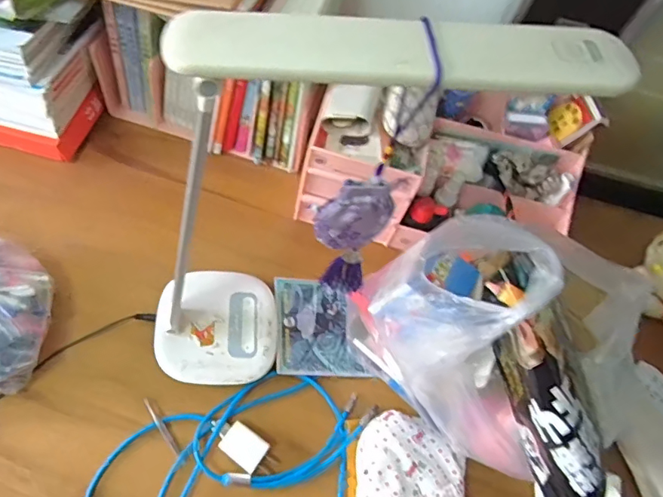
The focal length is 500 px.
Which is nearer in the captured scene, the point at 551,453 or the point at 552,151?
the point at 551,453

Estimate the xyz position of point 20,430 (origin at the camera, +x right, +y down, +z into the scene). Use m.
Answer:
(-0.352, 0.207, 0.524)

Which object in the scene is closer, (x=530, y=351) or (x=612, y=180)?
(x=530, y=351)

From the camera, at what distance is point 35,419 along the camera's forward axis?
1.754ft

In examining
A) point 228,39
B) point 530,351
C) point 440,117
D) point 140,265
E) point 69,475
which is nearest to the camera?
point 228,39

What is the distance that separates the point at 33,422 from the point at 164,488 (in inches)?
6.68

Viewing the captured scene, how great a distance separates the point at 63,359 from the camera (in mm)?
573

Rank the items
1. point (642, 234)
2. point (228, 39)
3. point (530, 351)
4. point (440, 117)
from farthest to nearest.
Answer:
point (642, 234) > point (440, 117) > point (530, 351) > point (228, 39)

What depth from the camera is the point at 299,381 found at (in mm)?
609

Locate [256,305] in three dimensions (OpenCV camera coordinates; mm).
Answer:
(-97, 72, 628)

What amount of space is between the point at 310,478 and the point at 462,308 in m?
0.282

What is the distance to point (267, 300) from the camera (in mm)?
635

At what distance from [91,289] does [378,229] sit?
40.7 centimetres

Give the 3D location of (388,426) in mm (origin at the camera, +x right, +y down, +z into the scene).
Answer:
(62, 202, 582)

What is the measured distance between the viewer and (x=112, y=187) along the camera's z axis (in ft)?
2.294

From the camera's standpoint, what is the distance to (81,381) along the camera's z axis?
56.8cm

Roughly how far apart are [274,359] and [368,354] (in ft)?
0.373

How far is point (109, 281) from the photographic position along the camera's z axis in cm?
62.8

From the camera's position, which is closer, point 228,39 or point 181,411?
point 228,39

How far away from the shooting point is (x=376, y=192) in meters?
0.393

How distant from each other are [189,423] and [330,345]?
19.6cm

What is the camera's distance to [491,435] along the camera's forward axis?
0.483 meters

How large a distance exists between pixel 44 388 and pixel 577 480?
0.547 meters
